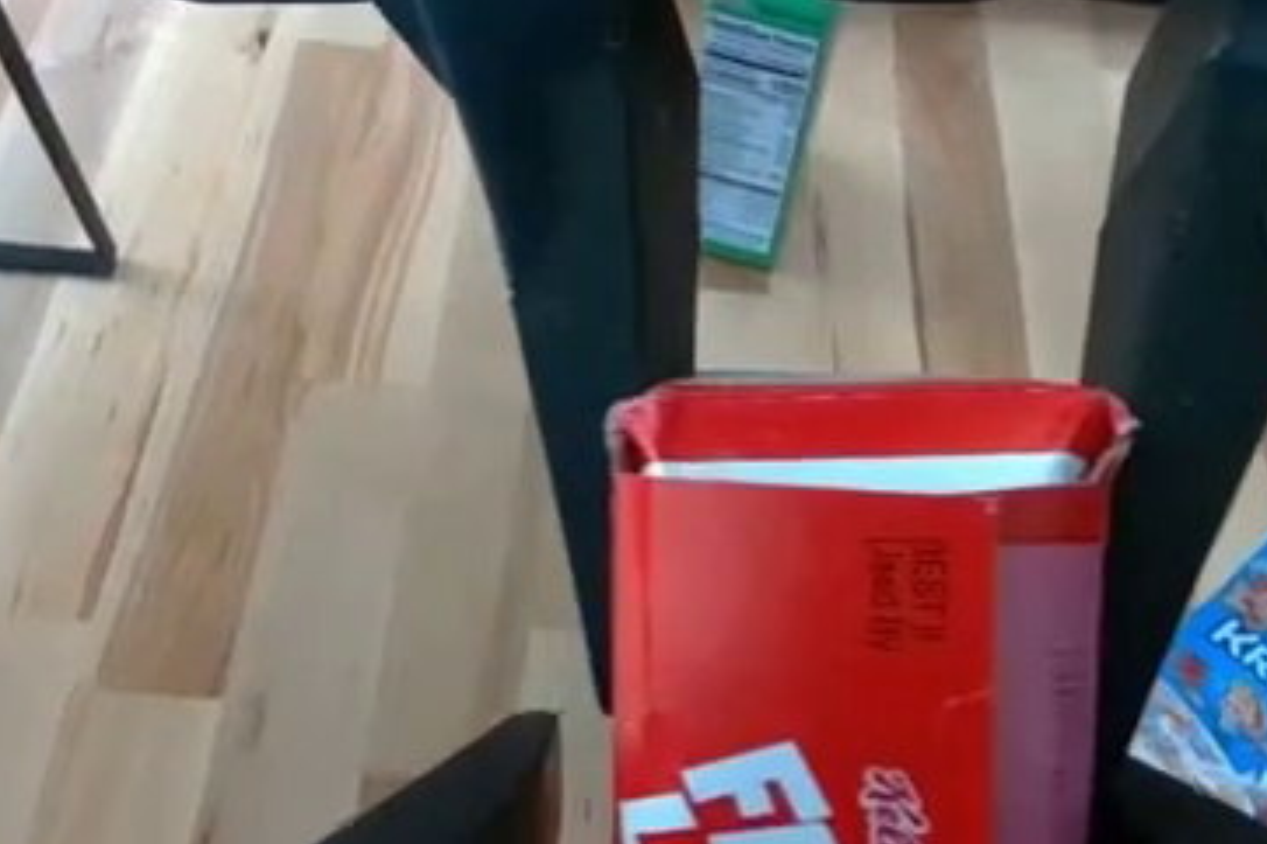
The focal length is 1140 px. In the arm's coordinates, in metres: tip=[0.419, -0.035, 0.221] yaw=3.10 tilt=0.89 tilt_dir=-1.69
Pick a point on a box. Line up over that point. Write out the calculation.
Box: pixel (848, 803)
Spot straight below the gripper: (802, 767)
Offset right in the picture: about -0.003 m
Offset up in the picture: about -0.015 m
Picture right, in the arm's axes = (cos(yaw), sin(yaw)) = (cos(3.10), sin(3.10)) = (-0.999, 0.042)
Picture up, in the arm's axes = (-sin(yaw), cos(yaw)) = (-0.042, -0.999)
Move = offset right * picture right + offset up * picture up = -0.003 * (-0.999, 0.042) + (-0.015) * (-0.042, -0.999) = (0.004, 0.015) m
New position = tip + move = (0.419, -0.035) + (0.004, 0.015) = (0.423, -0.020) m
Distance to move = sqrt(0.004^2 + 0.015^2) = 0.016 m
Lined up to begin with (within 0.02 m)? 0.016 < 0.02, so yes
